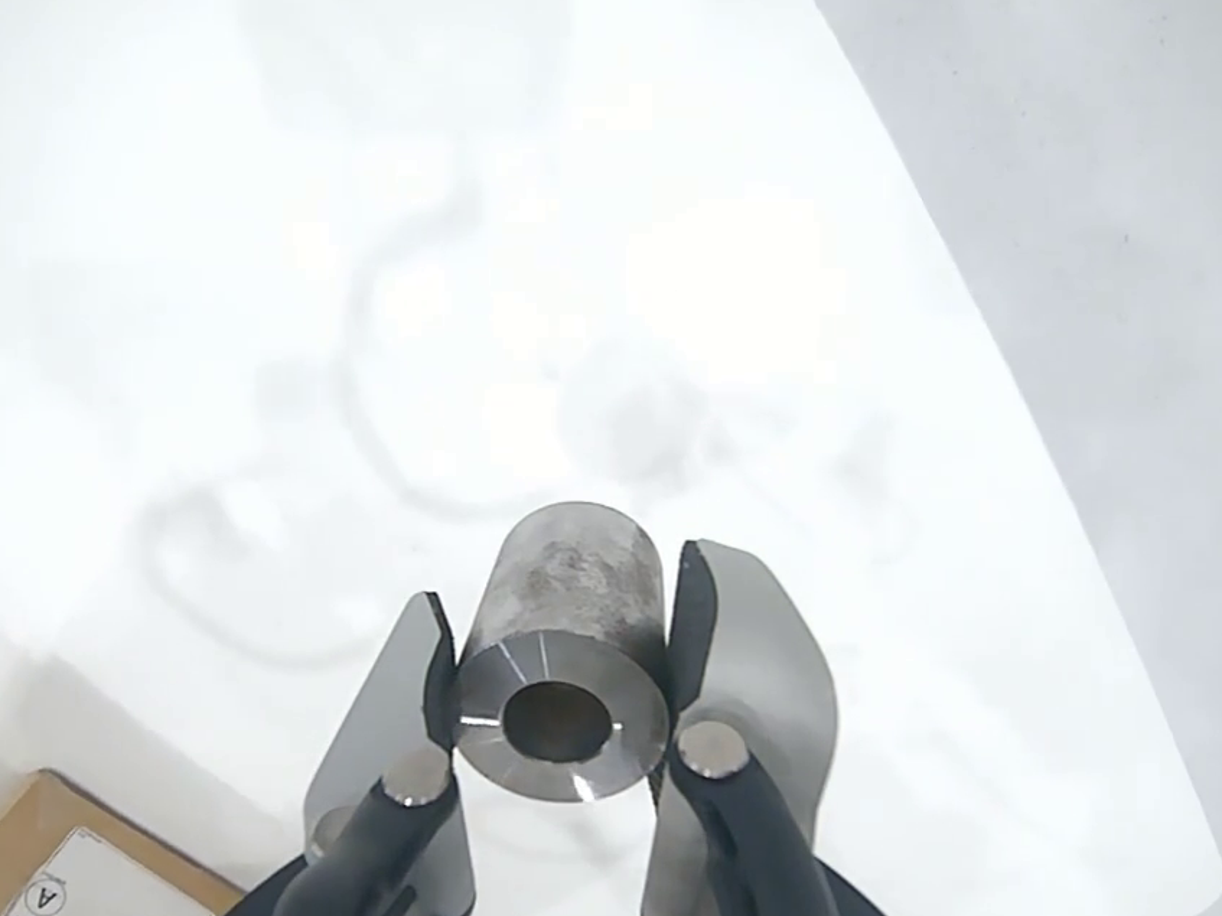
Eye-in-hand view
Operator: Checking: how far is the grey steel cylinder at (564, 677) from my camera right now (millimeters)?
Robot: Depth: 108 millimeters.
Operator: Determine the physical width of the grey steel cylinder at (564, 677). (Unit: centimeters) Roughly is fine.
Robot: Best guess: 3 centimeters.
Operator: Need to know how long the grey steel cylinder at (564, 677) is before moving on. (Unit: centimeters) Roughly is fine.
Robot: Somewhere around 5 centimeters.
